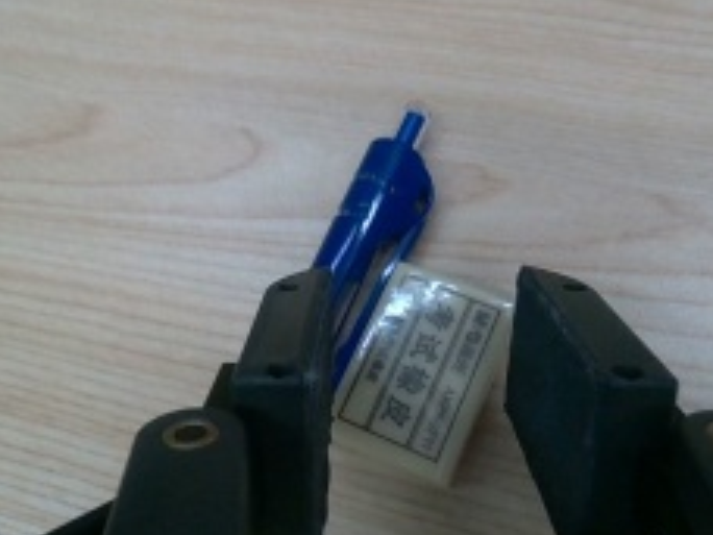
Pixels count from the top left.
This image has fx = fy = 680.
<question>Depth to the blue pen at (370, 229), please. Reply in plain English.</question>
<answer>I'd say 0.124 m.</answer>
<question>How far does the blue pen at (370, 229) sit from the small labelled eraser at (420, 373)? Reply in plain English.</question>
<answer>Roughly 0.029 m.</answer>
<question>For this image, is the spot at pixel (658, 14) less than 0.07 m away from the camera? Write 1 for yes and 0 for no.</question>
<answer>0</answer>
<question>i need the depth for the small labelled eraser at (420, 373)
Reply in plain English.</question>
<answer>0.109 m, roughly.</answer>
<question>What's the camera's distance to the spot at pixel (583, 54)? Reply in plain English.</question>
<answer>0.142 m, roughly.</answer>
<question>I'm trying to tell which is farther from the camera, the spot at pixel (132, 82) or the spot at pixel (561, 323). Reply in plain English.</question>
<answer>Farther: the spot at pixel (132, 82)</answer>
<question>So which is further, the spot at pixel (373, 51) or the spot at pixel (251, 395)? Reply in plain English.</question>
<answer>I think the spot at pixel (373, 51).</answer>
